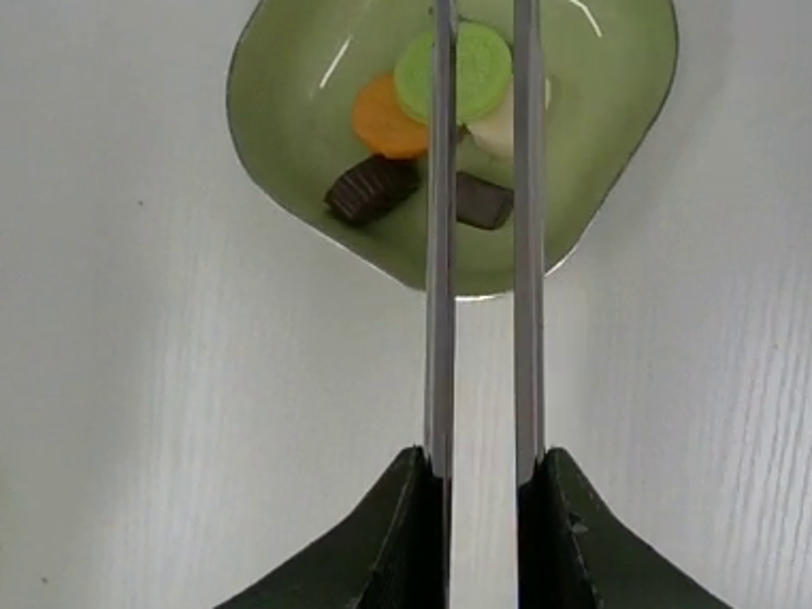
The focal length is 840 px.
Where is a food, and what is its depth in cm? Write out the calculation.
Position in the image: (380, 184)
Opposite edges: (336, 213), (412, 162)
Apparent span = sqrt((412 - 336)^2 + (213 - 162)^2) = 92 px
True span: about 3.4 cm
Distance = focal length * true span / apparent span = 840 * 3.4 / 92 = 31.0 cm
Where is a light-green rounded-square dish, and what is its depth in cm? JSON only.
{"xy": [346, 3], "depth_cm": 31.7}
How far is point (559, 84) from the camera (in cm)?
32.1
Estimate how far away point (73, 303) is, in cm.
34.7
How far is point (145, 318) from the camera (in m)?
0.34
